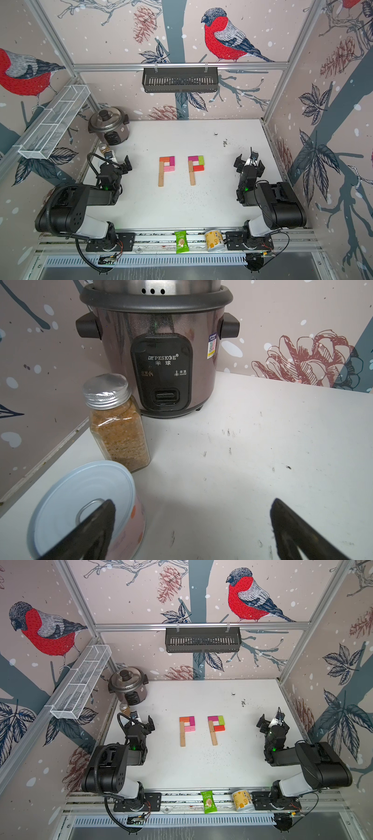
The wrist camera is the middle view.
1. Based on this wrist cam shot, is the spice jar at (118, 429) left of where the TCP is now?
Yes
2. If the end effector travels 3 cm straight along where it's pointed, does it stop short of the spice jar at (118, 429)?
Yes
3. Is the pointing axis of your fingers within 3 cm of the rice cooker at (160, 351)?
No
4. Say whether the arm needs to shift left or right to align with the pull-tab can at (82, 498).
That's left.
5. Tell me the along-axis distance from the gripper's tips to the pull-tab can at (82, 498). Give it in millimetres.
Approximately 24 mm.
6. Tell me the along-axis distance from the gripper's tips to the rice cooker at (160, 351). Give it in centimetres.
Still 13.2 cm.
